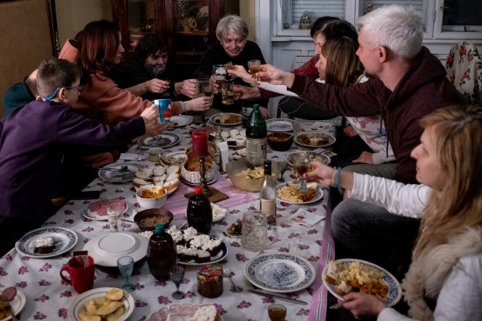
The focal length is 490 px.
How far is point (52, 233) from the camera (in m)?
1.887
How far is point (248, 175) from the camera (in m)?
2.262
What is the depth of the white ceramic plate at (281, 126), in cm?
317.6
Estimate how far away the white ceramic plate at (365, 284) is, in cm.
159.6
